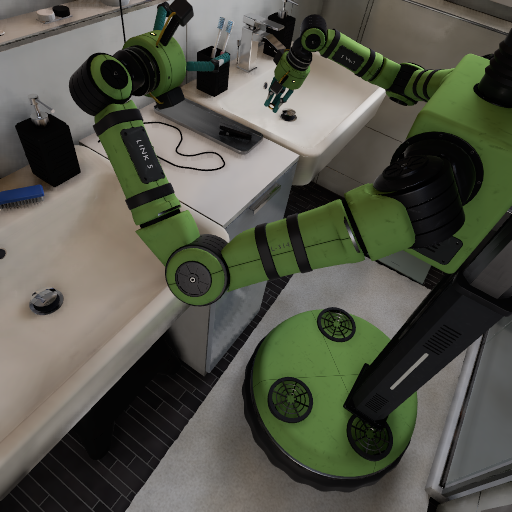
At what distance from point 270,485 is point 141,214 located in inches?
41.95

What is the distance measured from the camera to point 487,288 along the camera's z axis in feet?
2.264

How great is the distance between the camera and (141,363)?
1208 millimetres

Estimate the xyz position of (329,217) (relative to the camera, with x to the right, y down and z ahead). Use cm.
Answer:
(9.2, -4.8, 49.2)

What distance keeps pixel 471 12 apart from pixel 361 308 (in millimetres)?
1224

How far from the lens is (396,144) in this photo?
1842 mm

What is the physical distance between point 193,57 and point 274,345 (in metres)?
0.913

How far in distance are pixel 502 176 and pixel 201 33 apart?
934mm

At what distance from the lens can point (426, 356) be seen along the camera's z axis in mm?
861

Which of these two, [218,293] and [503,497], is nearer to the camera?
[218,293]

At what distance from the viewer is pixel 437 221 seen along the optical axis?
0.459m

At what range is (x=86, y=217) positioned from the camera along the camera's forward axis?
873 millimetres

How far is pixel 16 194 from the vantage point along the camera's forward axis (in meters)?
0.762

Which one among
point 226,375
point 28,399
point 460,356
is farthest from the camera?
point 460,356

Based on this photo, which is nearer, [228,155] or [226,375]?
[228,155]

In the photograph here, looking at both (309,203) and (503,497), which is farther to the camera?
(309,203)

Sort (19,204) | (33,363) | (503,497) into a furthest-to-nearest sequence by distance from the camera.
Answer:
(503,497) > (19,204) > (33,363)

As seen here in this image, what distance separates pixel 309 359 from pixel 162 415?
0.535 m

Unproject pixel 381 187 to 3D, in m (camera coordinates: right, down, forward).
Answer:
(0.152, -0.083, 0.475)

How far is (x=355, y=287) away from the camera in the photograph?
1.781 m

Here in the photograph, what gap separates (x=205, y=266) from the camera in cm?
52.0

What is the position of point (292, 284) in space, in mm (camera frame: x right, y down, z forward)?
(162, 127, 1746)

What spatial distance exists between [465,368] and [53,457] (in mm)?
1502
